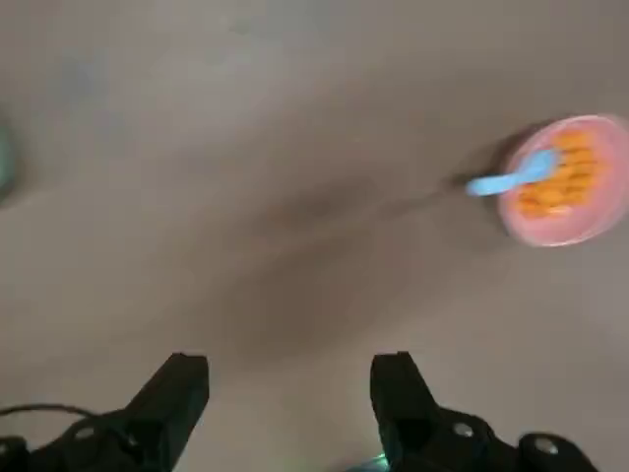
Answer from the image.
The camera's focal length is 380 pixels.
what depth is point x=144, y=122 at
Answer:
about 36.5cm
Tell me the distance from the viewpoint to point x=184, y=175.
Answer:
about 38.8cm
How far away from the viewer does point x=32, y=76 sit?
Answer:
about 33.9cm
